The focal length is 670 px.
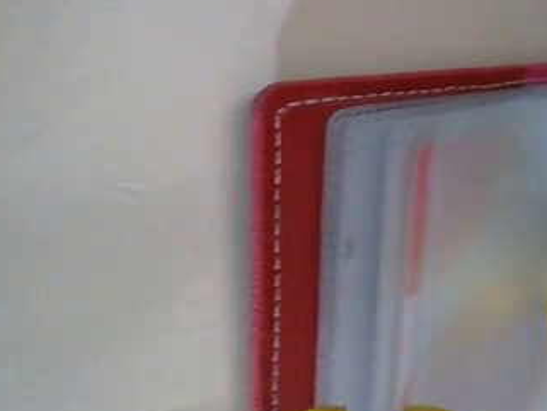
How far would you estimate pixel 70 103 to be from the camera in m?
0.093

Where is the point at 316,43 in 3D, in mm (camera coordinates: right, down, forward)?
(7, -26, 106)

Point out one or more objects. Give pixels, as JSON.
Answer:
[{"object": "clear sleeve", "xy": [380, 347]}]

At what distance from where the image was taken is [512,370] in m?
0.152

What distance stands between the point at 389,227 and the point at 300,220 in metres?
0.017

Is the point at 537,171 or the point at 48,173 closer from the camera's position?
the point at 48,173

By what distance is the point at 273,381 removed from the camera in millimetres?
121

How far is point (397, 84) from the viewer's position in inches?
4.45

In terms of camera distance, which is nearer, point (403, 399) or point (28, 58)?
point (28, 58)

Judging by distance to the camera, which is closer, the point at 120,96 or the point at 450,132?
the point at 120,96

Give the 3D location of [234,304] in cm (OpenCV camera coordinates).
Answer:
(-0.6, 1.7, 11.5)

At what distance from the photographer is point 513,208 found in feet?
0.436

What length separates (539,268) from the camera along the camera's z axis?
144 millimetres

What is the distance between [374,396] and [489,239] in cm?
3.9

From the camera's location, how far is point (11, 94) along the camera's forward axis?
89 mm

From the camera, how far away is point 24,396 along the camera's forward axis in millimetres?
103

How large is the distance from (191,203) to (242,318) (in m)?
0.024

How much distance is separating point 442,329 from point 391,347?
0.013 m
